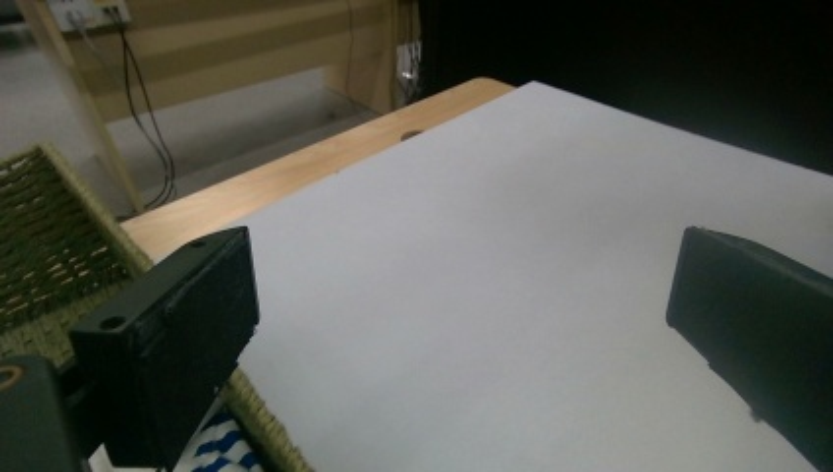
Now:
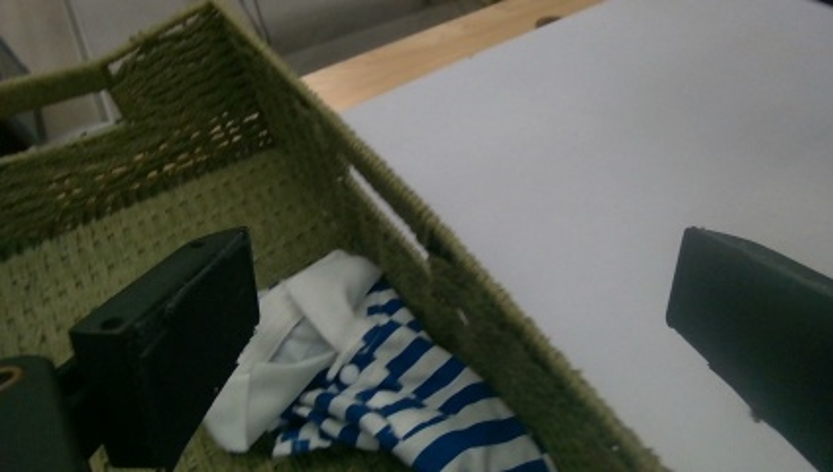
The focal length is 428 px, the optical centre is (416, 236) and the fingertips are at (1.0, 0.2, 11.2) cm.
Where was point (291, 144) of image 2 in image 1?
[137, 275]
